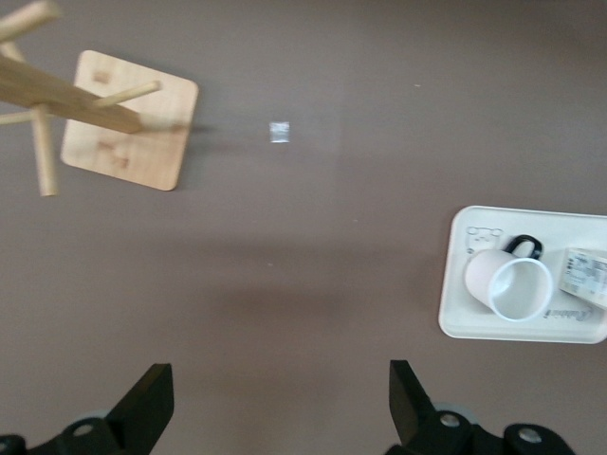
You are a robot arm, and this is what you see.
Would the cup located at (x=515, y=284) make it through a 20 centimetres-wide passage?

yes

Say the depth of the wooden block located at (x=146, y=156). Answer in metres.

around 0.527 metres

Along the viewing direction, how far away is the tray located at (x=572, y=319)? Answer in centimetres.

around 62.4 centimetres

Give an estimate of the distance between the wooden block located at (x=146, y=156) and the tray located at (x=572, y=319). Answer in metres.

around 0.739 metres

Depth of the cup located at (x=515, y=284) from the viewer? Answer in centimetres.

around 60.5 centimetres

